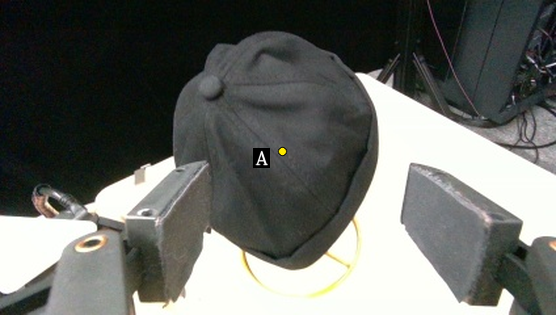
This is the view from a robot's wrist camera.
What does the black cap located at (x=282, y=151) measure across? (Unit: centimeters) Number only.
15.8

